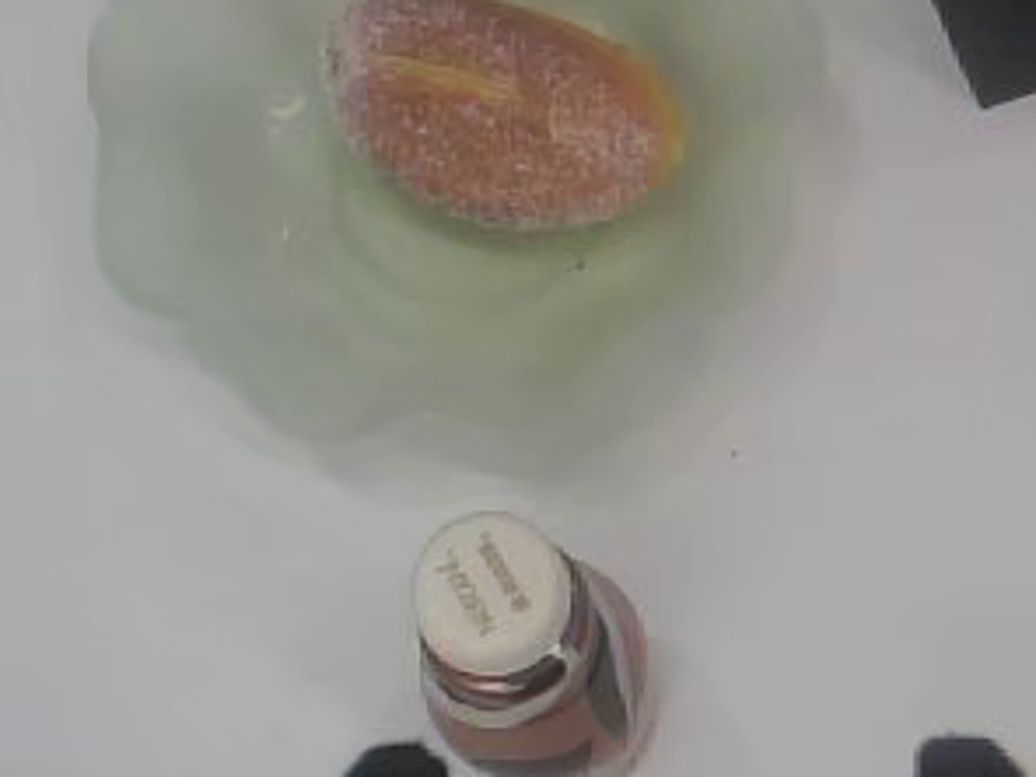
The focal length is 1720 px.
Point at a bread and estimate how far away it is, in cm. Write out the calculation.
Position in the image: (519, 120)
Opposite edges: (331, 70), (676, 164)
Size in the image = sqrt((676 - 331)^2 + (164 - 70)^2) = 358 px
Physical size: about 10.8 cm
Distance from the camera = focal length * physical size / size in the image = 1720 * 10.8 / 358 = 51.9 cm
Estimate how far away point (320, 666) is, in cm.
50.9
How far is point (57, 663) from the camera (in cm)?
51.3
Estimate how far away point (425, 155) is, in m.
0.51
